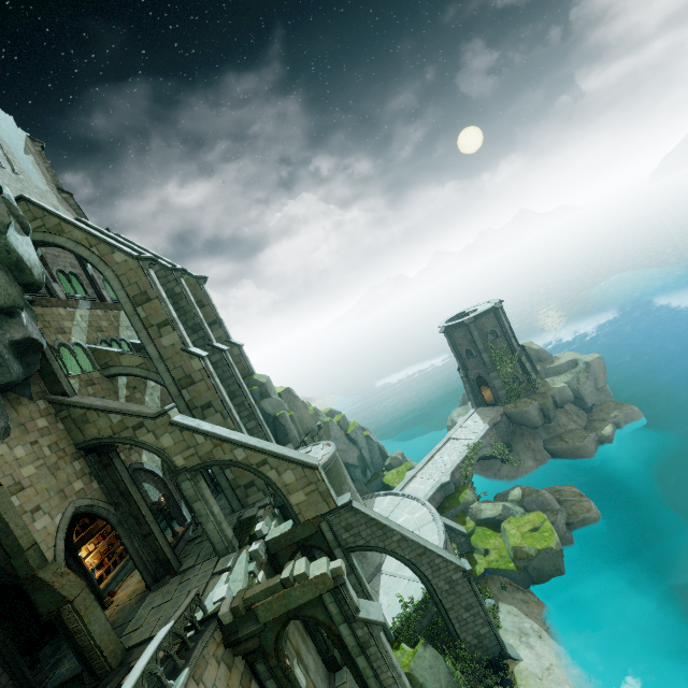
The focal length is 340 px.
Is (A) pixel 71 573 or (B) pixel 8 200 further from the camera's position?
(B) pixel 8 200

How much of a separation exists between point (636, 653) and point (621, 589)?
3632mm

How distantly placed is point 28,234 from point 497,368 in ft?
120

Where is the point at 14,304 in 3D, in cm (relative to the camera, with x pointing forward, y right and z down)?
(1351, -1294, -154)

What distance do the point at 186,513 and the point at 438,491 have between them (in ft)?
60.4

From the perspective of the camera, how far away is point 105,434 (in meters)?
15.9

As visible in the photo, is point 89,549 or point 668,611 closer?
point 89,549

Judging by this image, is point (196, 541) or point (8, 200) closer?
point (8, 200)

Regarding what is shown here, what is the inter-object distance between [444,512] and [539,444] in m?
13.4

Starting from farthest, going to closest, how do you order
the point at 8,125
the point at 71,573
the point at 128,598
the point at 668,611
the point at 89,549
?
the point at 8,125 → the point at 668,611 → the point at 89,549 → the point at 128,598 → the point at 71,573

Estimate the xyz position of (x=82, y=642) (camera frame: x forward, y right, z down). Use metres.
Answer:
(12.20, -9.28, 10.58)

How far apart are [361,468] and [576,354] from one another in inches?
1075

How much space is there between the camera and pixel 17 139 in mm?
25016

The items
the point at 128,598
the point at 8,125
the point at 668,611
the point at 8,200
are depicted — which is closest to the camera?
the point at 8,200

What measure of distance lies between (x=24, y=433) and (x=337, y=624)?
14.4m

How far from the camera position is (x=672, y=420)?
42.3 metres

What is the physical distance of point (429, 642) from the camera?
1805 centimetres

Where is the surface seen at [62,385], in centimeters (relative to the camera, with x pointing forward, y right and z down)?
(1590, -1299, 191)

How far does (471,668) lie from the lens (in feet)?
57.6

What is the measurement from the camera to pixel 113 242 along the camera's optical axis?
1931 centimetres

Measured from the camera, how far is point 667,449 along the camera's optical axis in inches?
1281

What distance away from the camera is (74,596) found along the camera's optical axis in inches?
485

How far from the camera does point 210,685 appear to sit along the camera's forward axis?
11.1 m
